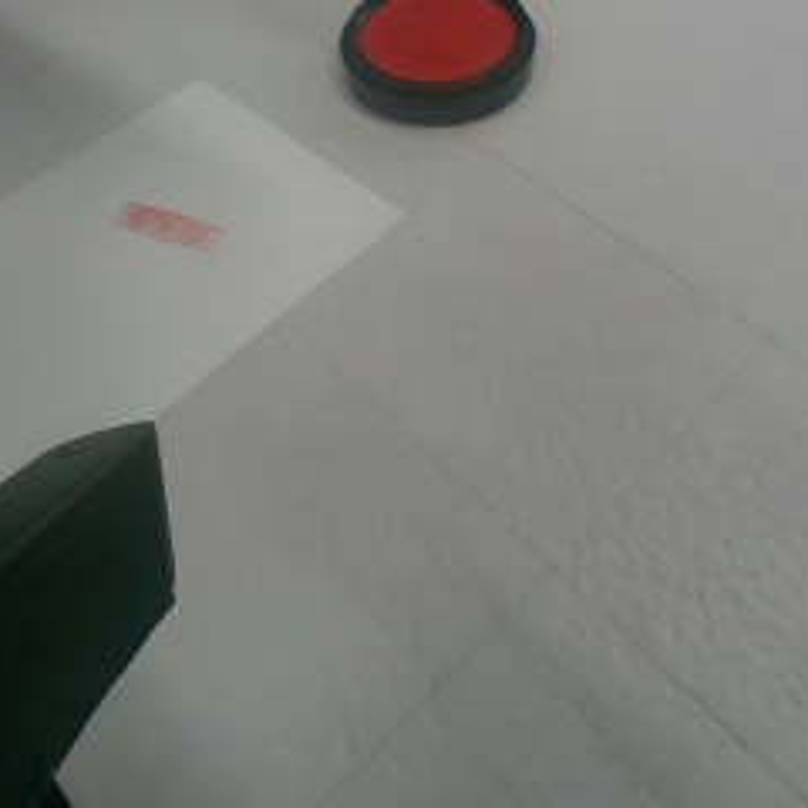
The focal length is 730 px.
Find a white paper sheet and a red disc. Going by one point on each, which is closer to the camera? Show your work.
White paper sheet: at (45, 328), depth ≈ 21.2 cm
Red disc: at (432, 42), depth ≈ 25.6 cm
Depths: 21.2 < 25.6
Closer to the camera: white paper sheet
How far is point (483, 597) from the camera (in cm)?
17.2
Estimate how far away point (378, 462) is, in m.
0.190
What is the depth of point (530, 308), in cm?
21.3
